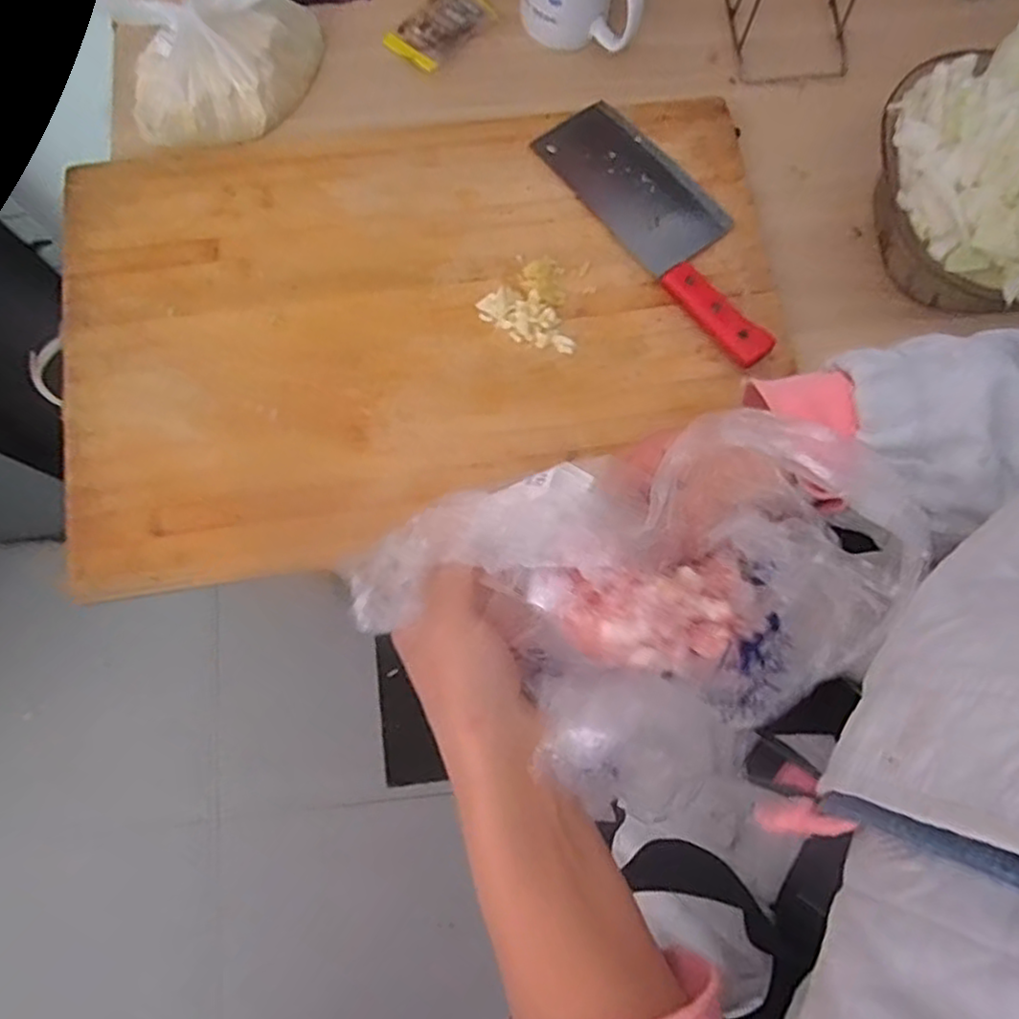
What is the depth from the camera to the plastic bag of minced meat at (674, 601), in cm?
26.7
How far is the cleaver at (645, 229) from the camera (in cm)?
54.3
